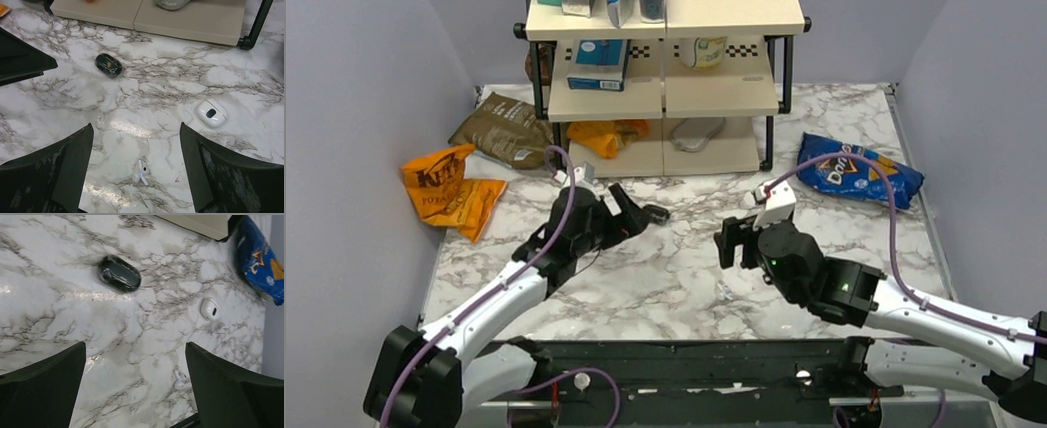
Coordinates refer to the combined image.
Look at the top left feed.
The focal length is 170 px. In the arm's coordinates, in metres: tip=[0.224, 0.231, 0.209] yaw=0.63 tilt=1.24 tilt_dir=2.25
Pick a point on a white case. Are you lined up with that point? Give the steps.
White case: pixel (211, 114)
Spot straight below the gripper: (154, 153)
Gap right in the picture ≈ 0.108 m
Gap up in the picture ≈ 0.065 m
Picture right, in the arm's axes = (cos(yaw), sin(yaw)) = (cos(0.63), sin(0.63)) = (0.808, 0.589)
Picture up, in the arm's axes = (-sin(yaw), cos(yaw)) = (-0.589, 0.808)
Move = gap right · picture right + gap up · picture up = 0.108 · (0.808, 0.589) + 0.065 · (-0.589, 0.808) = (0.049, 0.116) m
New position = tip + move = (0.224, 0.231) + (0.049, 0.116) = (0.273, 0.347) m
Distance to move = √(0.049² + 0.116²) = 0.126 m
Lined up (within 0.02 m)? 0.126 ≥ 0.02, so no
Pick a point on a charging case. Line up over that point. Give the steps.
Charging case: pixel (109, 65)
Spot straight below the gripper: (154, 153)
Gap right in the picture ≈ -0.088 m
Gap up in the picture ≈ 0.182 m
Picture right, in the arm's axes = (cos(yaw), sin(yaw)) = (cos(0.63), sin(0.63)) = (0.808, 0.589)
Picture up, in the arm's axes = (-sin(yaw), cos(yaw)) = (-0.589, 0.808)
Move = gap right · picture right + gap up · picture up = -0.088 · (0.808, 0.589) + 0.182 · (-0.589, 0.808) = (-0.178, 0.095) m
New position = tip + move = (0.224, 0.231) + (-0.178, 0.095) = (0.046, 0.326) m
Distance to move = √((-0.178)² + 0.095²) = 0.202 m
Lined up already (within 0.02 m)? 0.202 ≥ 0.02, so no
